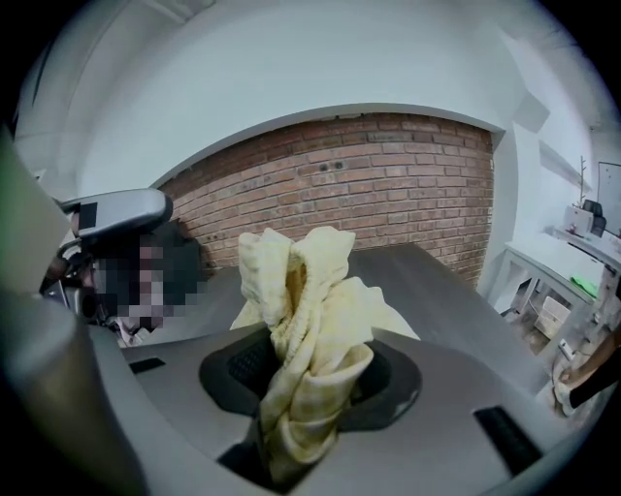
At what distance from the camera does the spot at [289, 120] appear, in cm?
48

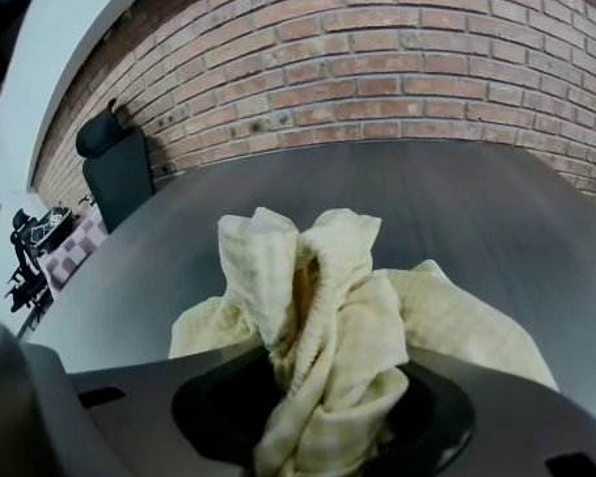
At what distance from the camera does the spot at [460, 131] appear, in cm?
39

